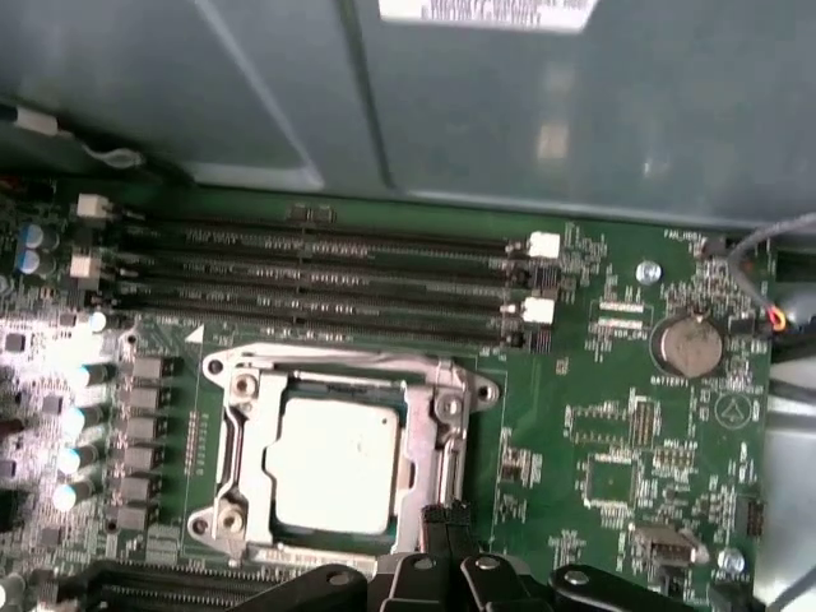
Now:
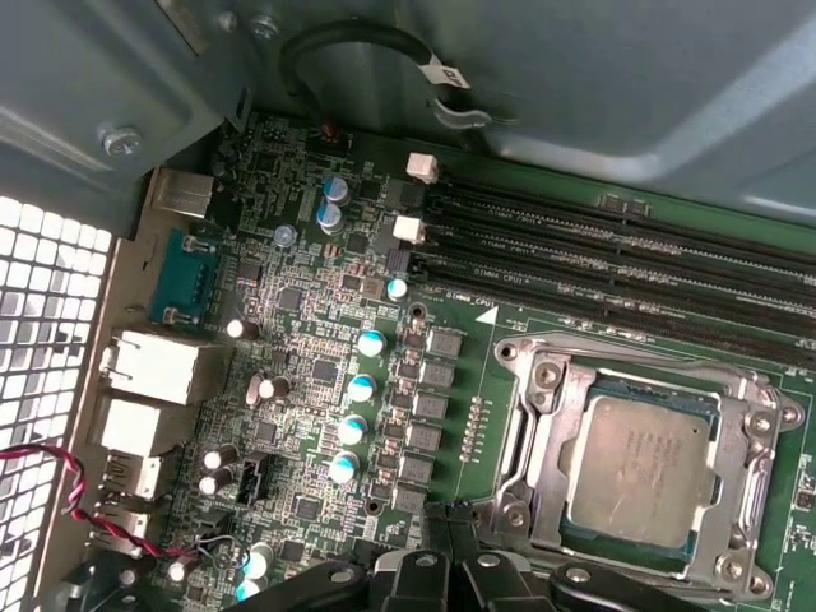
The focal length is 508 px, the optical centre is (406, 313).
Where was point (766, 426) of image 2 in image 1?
[455, 408]
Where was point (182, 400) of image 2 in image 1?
out of view
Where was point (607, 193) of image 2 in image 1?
[294, 203]
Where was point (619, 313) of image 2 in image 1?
[315, 317]
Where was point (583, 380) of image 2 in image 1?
[276, 386]
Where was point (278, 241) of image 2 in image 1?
out of view
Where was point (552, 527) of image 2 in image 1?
[263, 526]
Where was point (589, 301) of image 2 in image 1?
[286, 309]
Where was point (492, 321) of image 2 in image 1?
[200, 340]
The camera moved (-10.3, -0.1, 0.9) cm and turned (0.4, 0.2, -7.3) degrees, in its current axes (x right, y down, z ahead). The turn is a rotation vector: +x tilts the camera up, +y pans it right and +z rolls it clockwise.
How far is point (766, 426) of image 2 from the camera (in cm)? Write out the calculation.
Match in image 1: (455, 408)
Lens distortion: small
Corrected for the turn = (455, 408) rotated by (-0.4, -0.2, 7.3) degrees = (441, 417)
Shift in x = 441 - 766 = -325 px
Pixels from centre = 441 - 406 = 35 px
Depth = (focal length × move right - pixels from centre × move ahead) / shift = (508 × (-10.3) - 35 × 0.9) / (-325) = (-5232.4 - 31.5) / (-325) = -5263.9 / (-325) = 16.2 cm
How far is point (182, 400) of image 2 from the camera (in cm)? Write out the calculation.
Match in image 1: out of view, so can't triangulate
Depth ≈ 14.2 cm
